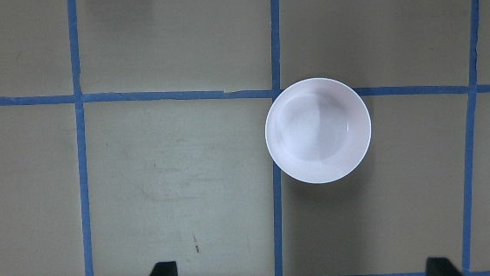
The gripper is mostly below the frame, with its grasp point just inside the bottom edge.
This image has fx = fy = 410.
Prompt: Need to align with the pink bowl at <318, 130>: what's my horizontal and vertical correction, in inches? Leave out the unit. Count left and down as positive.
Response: -1.8, -0.4

